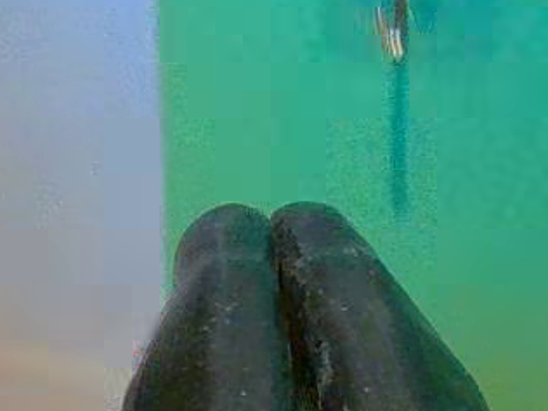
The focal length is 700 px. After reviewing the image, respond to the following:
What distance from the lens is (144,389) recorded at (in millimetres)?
63

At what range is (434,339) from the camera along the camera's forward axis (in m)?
0.070

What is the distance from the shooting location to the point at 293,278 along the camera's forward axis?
0.247 feet

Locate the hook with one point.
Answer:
[396, 2]

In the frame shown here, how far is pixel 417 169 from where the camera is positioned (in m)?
0.203

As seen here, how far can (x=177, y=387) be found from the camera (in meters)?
0.061

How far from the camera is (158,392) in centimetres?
6.2

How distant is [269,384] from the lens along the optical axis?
6.2 centimetres

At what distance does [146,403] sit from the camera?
0.202ft
